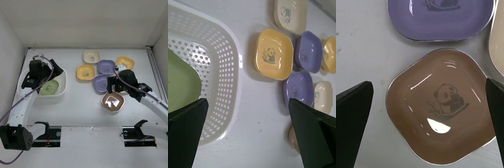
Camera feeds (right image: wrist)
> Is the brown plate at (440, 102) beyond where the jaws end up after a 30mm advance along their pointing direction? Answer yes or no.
yes
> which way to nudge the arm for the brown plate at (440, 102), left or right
right
